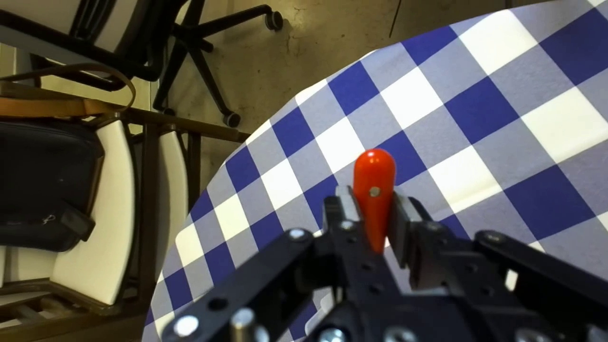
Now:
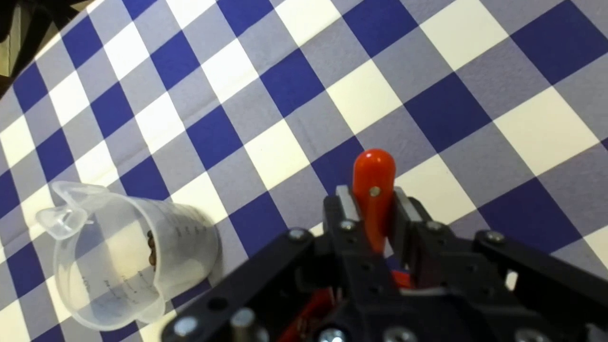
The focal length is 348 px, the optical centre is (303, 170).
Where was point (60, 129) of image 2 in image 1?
[274, 211]
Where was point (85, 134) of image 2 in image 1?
[300, 220]
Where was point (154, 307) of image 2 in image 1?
out of view
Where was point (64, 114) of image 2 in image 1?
[278, 197]
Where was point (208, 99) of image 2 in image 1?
[437, 205]
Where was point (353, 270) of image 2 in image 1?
on the gripper
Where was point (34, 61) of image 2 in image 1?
[246, 144]
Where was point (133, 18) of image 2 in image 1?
[347, 113]
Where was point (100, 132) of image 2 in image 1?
[316, 220]
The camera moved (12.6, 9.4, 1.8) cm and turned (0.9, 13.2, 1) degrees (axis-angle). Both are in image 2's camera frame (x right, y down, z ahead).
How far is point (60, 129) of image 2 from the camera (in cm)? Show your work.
Same point in image 1: (274, 211)
Lens distortion: small
With the camera's turn undone = (274, 211) rotated by (-0.9, -13.2, -1) degrees = (191, 220)
Shift in x = 191 - 60 = 131 px
Pixels from centre = 191 - 303 = -112 px
Depth = (focal length * move right - pixels from centre * move ahead) / shift = (348 * 12.6 - (-112) * 1.8) / 131 = (4384.8 - (-201.6)) / 131 = 4586.4 / 131 = 35.0 cm
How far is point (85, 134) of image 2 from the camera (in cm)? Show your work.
Same point in image 1: (300, 220)
Lens distortion: small
With the camera's turn undone = (300, 220) rotated by (-0.9, -13.2, -1) degrees = (219, 228)
Shift in x = 219 - 85 = 134 px
Pixels from centre = 219 - 303 = -84 px
Depth = (focal length * move right - pixels from centre * move ahead) / shift = (348 * 12.6 - (-84) * 1.8) / 134 = (4384.8 - (-151.2)) / 134 = 4536 / 134 = 33.9 cm
